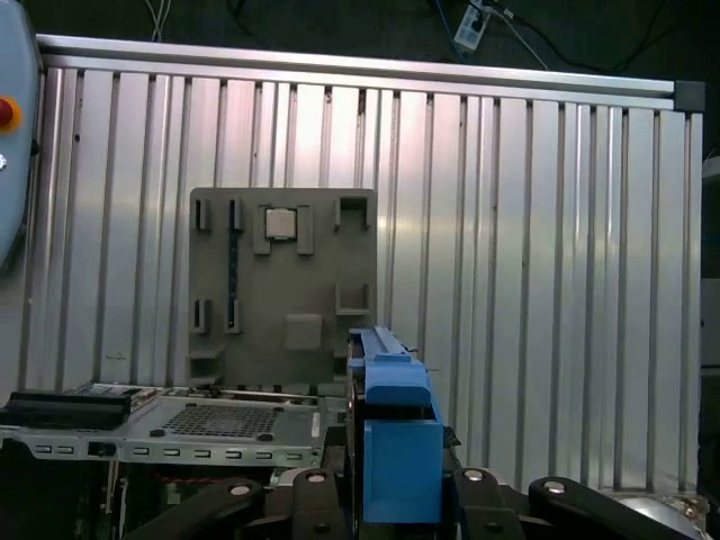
[request] Out of pixel column 489, row 458 and pixel column 394, row 367, which is closer in?
[reply] Pixel column 394, row 367.
[request] Out of pixel column 540, row 114 and pixel column 686, row 35, which is closer in?
[reply] Pixel column 540, row 114.
[request] I want to know how far pixel column 164, row 352 is from the camera.
[reply] Approx. 49.4 cm.
[request] In this picture, how far from the camera is pixel column 408, row 127?
[reply] Approx. 52.1 cm.
[request] I'd like the distance from the camera to pixel column 304, row 252.
[reply] Approx. 48.9 cm.
[request] Straight-line distance, pixel column 394, row 367 to pixel column 304, row 252?
[reply] Approx. 36.8 cm.
